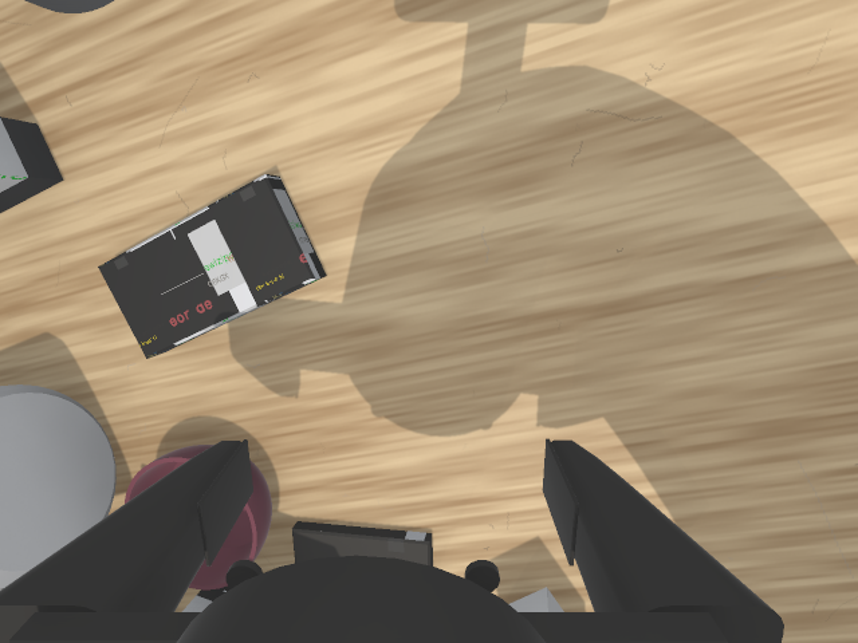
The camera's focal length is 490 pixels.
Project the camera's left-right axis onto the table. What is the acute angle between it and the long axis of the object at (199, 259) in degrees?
25

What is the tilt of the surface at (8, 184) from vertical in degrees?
0

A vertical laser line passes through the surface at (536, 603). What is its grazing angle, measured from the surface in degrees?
0

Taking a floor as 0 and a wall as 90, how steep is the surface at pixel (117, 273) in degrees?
0

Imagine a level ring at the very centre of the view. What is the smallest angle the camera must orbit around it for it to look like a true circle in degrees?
16

